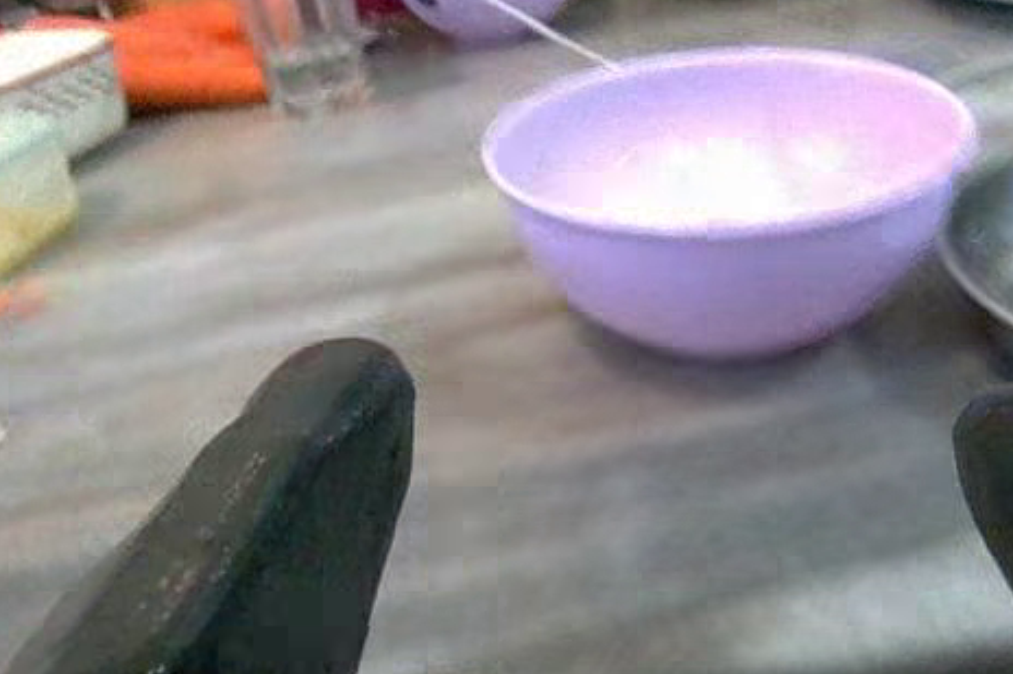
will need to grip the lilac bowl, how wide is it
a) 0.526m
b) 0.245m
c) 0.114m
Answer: c
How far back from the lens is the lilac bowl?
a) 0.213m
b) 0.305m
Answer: b
